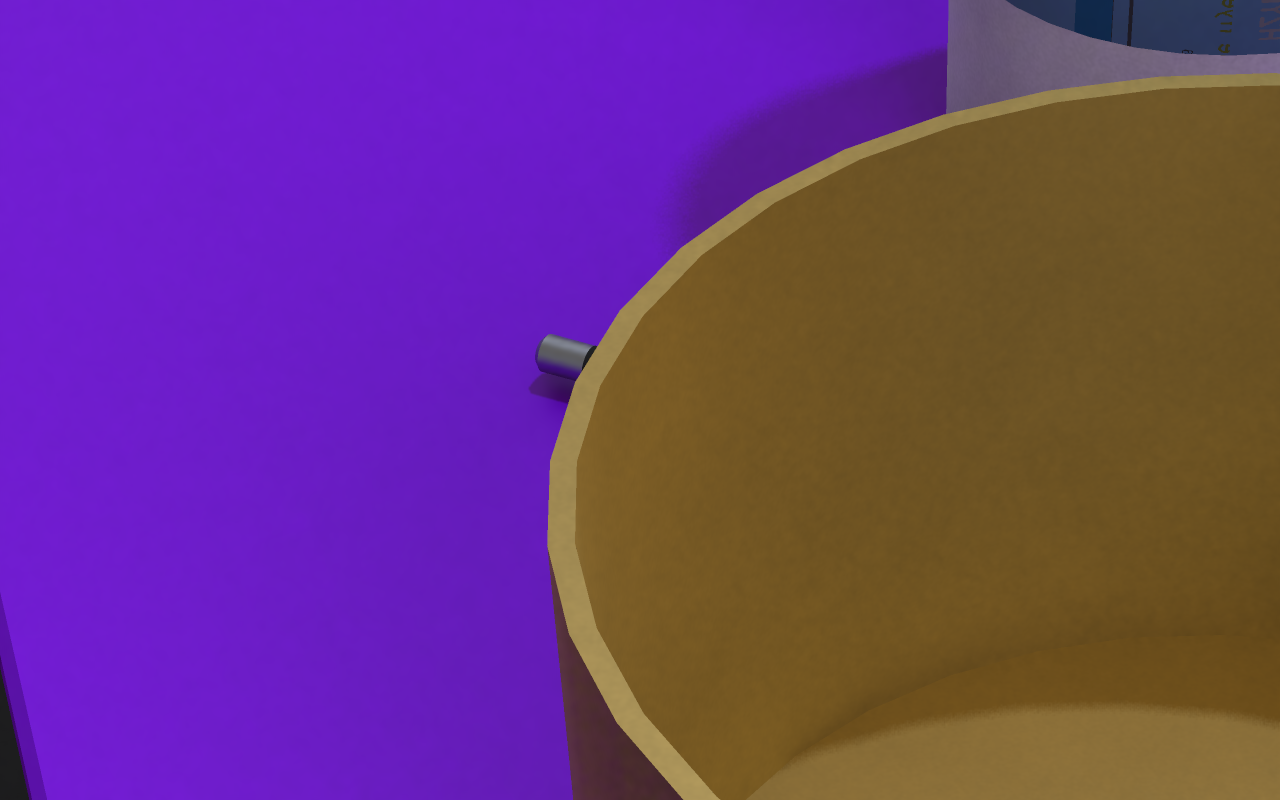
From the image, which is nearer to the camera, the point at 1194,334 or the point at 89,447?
the point at 1194,334

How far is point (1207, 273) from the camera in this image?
0.45 metres

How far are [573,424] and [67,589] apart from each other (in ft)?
0.50

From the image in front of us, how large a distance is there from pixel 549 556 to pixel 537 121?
0.26m

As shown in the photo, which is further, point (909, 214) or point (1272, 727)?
point (1272, 727)

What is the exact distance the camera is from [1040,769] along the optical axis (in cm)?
46.1

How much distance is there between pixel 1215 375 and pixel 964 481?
37 mm

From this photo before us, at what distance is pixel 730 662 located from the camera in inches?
17.43

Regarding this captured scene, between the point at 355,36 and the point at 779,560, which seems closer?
the point at 779,560

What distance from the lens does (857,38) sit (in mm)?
627

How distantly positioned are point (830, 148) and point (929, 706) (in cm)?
15.3

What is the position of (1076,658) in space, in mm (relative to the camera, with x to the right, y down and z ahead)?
(63, 37, 480)

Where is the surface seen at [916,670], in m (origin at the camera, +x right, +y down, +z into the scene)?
(0.039, 0.038, 0.473)

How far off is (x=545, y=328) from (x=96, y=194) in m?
0.09

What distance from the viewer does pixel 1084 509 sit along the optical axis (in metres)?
0.47

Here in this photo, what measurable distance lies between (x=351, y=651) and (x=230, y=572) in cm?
2.7

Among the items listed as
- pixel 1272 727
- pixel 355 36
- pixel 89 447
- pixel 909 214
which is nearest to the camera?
pixel 909 214

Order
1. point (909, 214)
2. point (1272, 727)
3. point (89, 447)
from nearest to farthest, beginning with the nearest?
point (909, 214) < point (1272, 727) < point (89, 447)

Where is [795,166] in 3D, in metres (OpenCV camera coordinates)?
(0.028, -0.041, 0.593)

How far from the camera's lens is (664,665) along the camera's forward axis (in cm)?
42.4

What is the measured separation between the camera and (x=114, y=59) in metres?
0.63

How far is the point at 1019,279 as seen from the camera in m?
0.44

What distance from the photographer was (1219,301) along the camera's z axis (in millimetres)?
449
